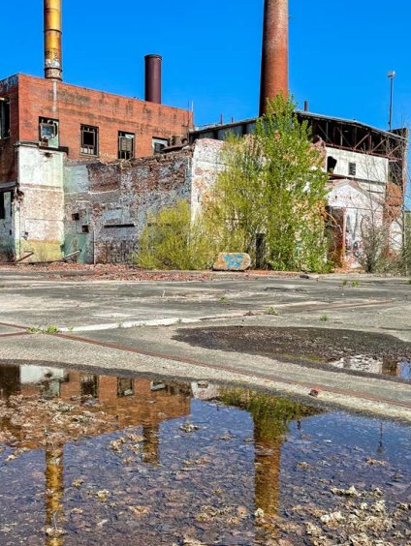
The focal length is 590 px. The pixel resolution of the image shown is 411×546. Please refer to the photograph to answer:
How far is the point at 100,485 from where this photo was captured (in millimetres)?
2041

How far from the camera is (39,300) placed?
916cm

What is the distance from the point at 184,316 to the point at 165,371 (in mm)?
3280

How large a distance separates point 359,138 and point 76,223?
1987 cm

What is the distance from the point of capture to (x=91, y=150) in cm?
3261

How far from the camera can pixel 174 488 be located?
204 cm

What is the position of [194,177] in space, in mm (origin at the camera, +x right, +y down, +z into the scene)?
(-464, -3853, 24106)

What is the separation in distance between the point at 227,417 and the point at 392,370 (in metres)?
1.87

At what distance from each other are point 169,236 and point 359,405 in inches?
801

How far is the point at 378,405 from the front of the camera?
126 inches

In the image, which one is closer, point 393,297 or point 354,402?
point 354,402

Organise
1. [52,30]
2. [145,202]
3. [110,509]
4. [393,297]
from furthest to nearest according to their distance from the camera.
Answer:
1. [52,30]
2. [145,202]
3. [393,297]
4. [110,509]

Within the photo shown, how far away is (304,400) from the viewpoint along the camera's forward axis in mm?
3282

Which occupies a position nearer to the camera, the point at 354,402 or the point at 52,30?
the point at 354,402

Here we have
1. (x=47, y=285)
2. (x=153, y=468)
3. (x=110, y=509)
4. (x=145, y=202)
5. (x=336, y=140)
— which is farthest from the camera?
(x=336, y=140)

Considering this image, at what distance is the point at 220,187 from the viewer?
2415 centimetres

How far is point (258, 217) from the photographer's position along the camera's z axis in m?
23.9

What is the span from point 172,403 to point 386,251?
2385 cm

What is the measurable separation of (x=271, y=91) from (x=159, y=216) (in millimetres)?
9537

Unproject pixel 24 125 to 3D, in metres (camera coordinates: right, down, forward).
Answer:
(-8.84, -7.22, 28.85)

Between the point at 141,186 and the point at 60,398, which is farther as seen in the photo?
the point at 141,186

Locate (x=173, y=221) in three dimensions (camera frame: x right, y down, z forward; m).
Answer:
(-1.24, -2.02, 23.22)

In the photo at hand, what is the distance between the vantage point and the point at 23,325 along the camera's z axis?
593 centimetres
